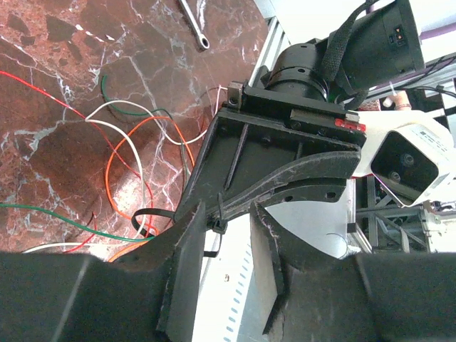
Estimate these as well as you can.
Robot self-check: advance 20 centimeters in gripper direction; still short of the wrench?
yes

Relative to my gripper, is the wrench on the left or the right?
left

